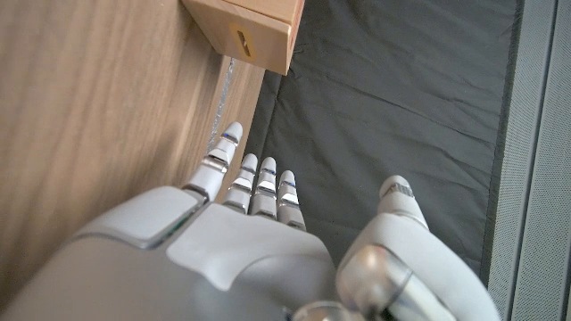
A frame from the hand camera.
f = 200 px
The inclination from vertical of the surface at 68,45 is 90 deg.
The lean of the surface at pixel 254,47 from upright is 1 deg.
